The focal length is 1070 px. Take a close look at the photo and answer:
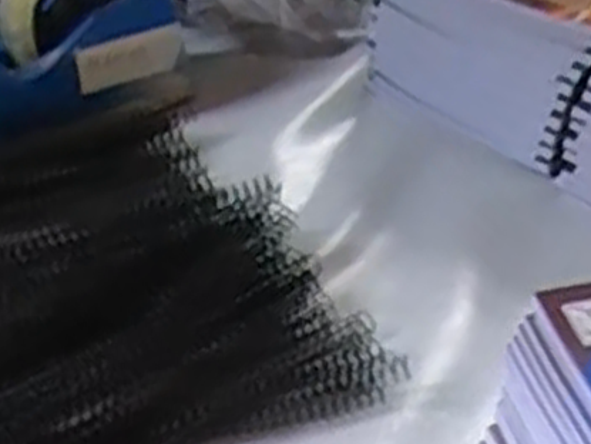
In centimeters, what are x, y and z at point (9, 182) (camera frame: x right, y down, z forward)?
(-16.5, -2.3, 62.7)

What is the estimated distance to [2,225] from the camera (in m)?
0.607

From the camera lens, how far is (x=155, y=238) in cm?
56.4

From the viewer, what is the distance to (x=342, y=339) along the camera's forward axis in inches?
20.98

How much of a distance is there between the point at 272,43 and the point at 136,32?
0.444 feet

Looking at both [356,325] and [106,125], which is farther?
[106,125]

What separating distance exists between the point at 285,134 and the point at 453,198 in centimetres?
12.7

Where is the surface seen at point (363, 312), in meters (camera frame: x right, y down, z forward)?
(0.035, 0.047, 0.551)

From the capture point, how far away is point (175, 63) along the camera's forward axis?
2.333ft

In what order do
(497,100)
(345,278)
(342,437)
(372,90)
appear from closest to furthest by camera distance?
(342,437) < (345,278) < (497,100) < (372,90)

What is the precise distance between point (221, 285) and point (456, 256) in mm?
153

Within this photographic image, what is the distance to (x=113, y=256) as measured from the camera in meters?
0.552

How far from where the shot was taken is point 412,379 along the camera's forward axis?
0.529 meters

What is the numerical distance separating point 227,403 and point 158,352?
0.134 ft

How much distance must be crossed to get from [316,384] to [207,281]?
77 mm

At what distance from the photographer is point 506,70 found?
63.2cm

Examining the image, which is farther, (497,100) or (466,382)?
(497,100)

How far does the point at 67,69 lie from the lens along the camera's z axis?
669 mm

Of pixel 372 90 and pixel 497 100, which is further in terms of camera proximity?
pixel 372 90

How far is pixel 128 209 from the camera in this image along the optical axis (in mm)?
611

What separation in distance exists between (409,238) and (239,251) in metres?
0.117

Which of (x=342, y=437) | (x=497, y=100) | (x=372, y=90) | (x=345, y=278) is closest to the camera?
(x=342, y=437)

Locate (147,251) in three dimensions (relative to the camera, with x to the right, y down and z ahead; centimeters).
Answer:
(-7.6, 1.5, 55.4)
